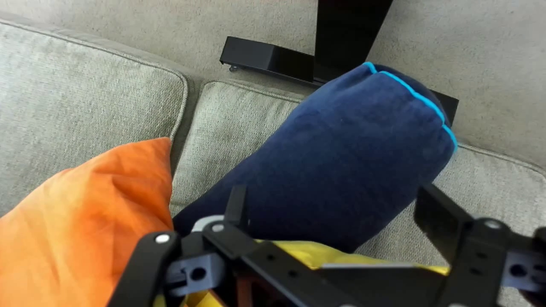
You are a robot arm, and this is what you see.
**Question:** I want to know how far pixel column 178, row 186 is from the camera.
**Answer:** ~51.1 cm.

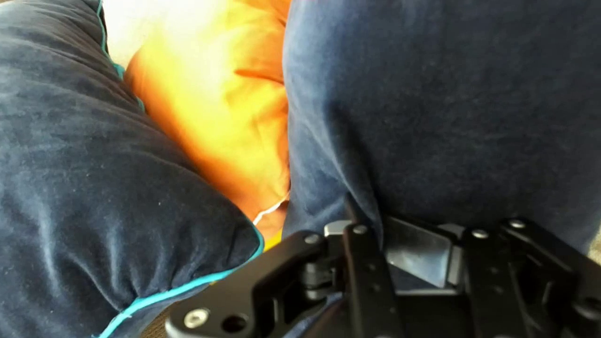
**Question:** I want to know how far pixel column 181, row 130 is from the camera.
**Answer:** ~25.5 cm.

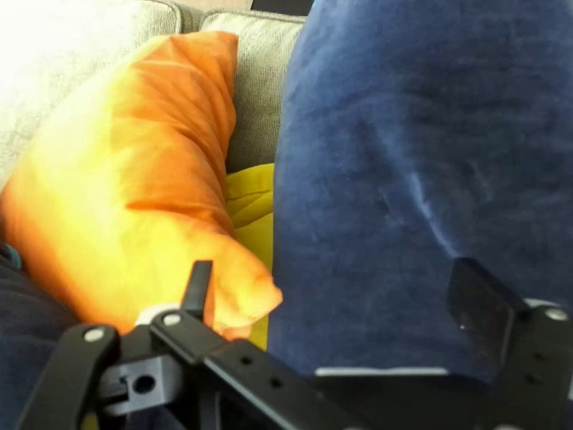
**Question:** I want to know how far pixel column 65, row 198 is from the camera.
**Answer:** ~26.4 cm.

